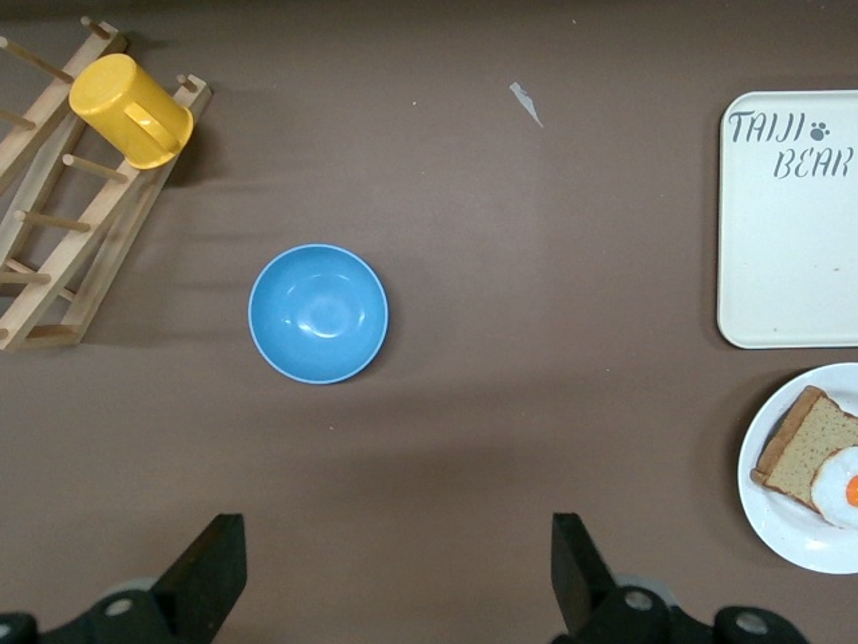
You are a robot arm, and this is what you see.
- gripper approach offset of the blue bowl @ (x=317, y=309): 37.6 cm
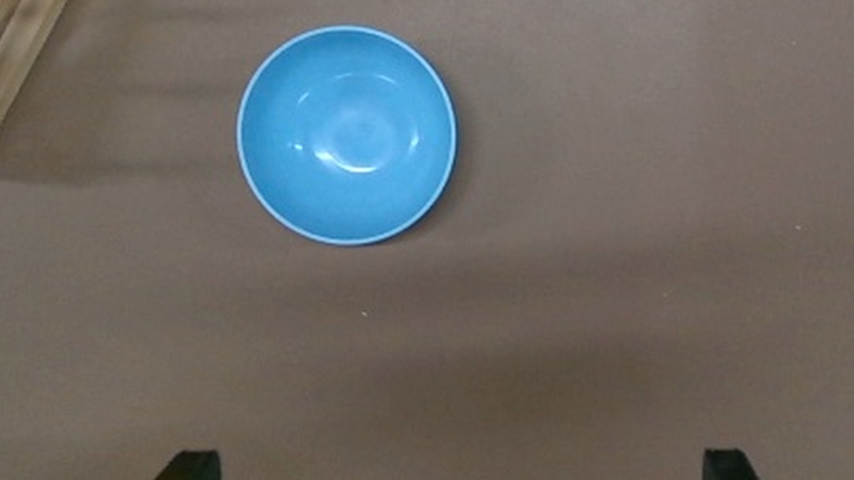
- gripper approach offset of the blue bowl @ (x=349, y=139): 37.7 cm
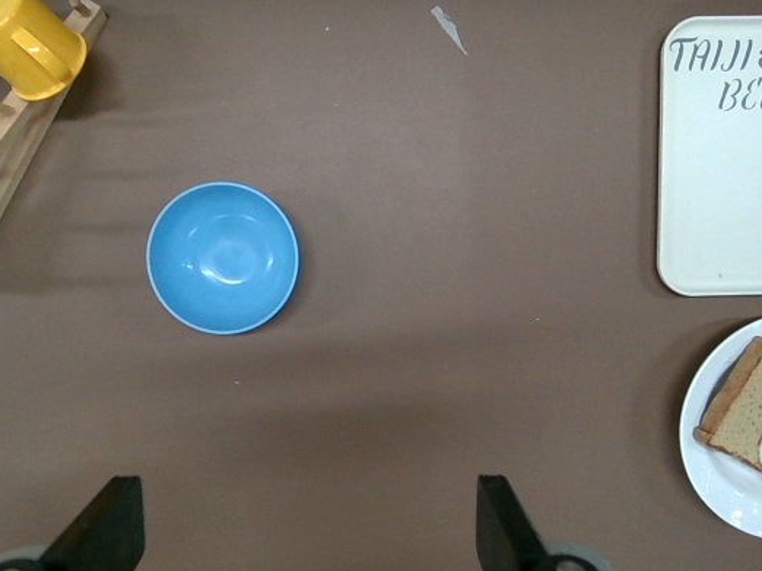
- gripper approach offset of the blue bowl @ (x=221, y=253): 37.6 cm
